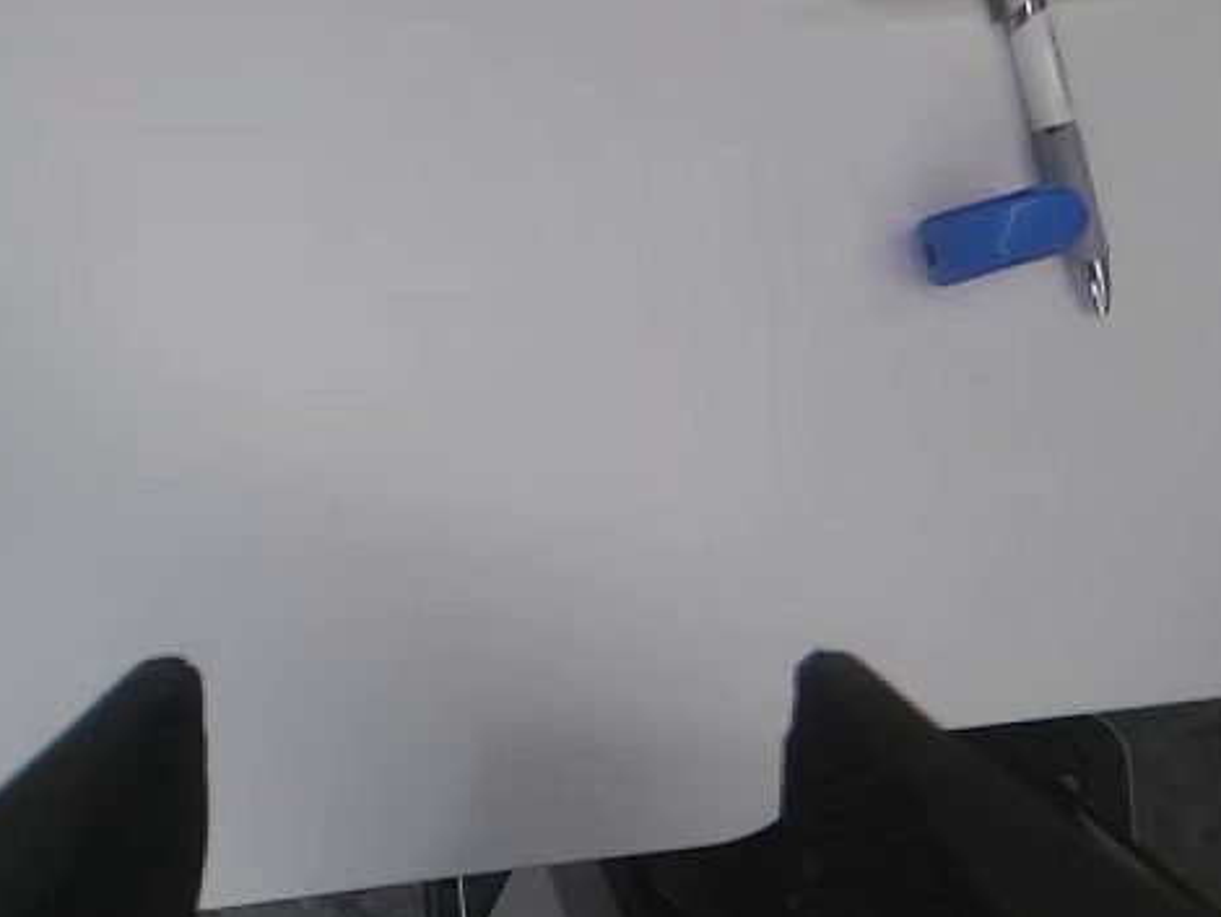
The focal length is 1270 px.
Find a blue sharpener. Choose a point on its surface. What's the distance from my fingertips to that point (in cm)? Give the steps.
Where the fingertips would meet: at (495, 746), depth ≈ 12.0 cm
Blue sharpener: at (970, 242), depth ≈ 34.4 cm
Forward = object depth - fingertip depth = 34.4 - 12.0 = 22.4 cm
Right of the fingertips ≈ 13.1 cm
Down from the fingertips ≈ -7.6 cm
Total distance = sqrt(forward^2 + right^2 + down^2) = sqrt(22.4^2 + 13.1^2 + (-7.6)^2) = 27.0 cm
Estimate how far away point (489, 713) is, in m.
0.362
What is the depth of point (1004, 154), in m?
0.376
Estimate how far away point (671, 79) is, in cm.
36.9
